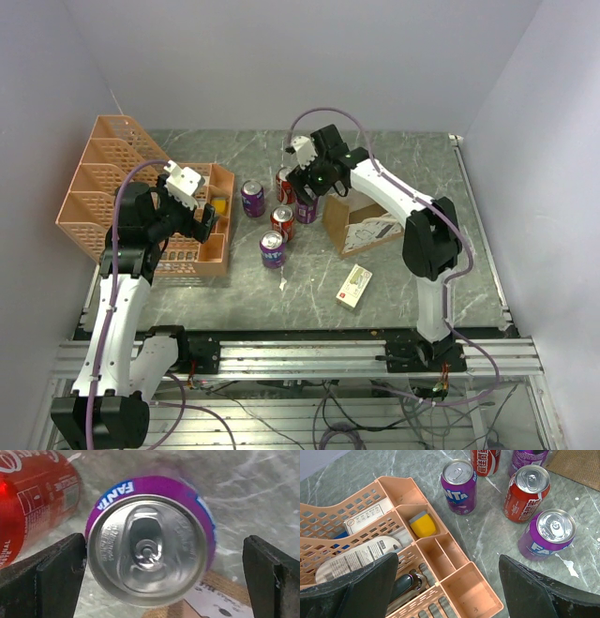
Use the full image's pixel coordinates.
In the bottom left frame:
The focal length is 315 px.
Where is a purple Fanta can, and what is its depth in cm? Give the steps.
Location: (148, 544)
Endpoints: (86, 550), (215, 532)
Apparent span = √((215 - 86)² + (550 - 532)²) = 130 px
Physical span ≈ 5.9 cm
Distance = focal length × physical span / apparent span = 315 × 5.9 / 130 = 14.3 cm
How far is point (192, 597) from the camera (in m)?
0.235
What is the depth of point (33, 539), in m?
0.169
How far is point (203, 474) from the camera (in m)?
0.247
